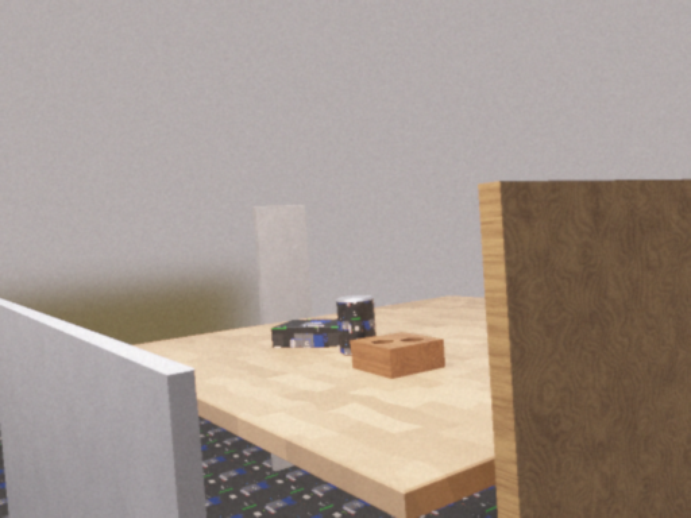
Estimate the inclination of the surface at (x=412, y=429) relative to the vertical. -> 90°
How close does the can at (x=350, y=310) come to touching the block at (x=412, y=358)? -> 7.2 cm
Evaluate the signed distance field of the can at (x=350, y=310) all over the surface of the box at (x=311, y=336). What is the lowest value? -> 2.9 cm
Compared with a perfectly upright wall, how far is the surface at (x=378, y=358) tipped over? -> 0°
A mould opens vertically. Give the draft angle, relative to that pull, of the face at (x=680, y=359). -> 0°
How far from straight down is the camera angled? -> 88°
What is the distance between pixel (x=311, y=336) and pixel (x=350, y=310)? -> 16.7 cm
